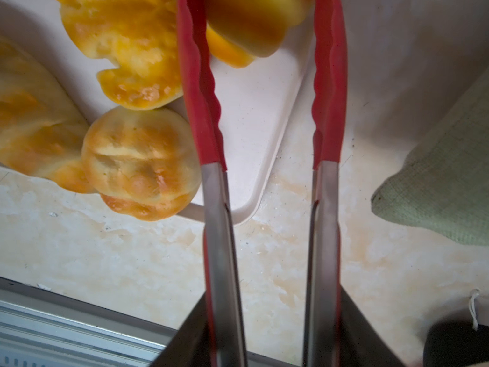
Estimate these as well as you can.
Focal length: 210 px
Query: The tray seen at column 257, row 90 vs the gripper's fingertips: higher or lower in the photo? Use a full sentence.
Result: The tray seen at column 257, row 90 is higher in the photo.
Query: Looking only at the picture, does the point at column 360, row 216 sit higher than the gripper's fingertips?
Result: Yes.
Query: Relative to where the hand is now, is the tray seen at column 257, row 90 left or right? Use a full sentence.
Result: To reach the tray seen at column 257, row 90, the hand has to go left.
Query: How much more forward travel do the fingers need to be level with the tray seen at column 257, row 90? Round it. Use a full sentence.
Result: Ignoring sideways offset, the tray seen at column 257, row 90 is ahead of the fingertips along the approach axis by 11 centimeters.
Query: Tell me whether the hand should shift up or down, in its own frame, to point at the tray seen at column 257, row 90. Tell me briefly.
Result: It's up in the gripper's frame.
